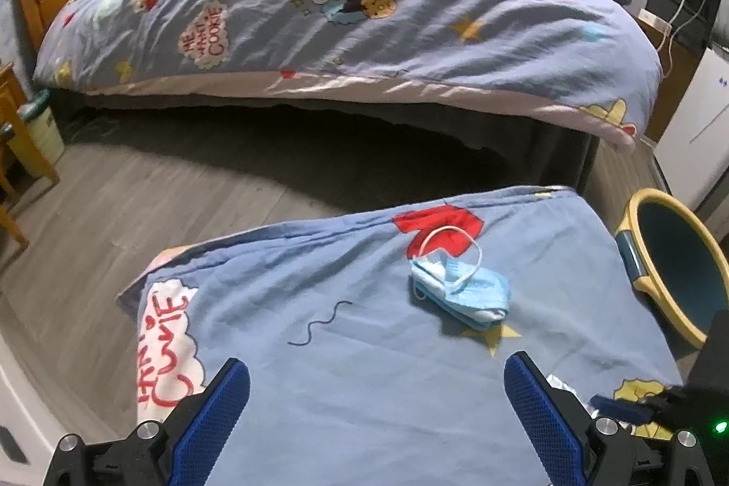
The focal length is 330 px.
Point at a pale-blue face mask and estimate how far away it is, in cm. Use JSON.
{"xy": [474, 293], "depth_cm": 25.5}
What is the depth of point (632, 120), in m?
0.283
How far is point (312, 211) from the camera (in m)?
0.630
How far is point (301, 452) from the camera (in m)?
0.205
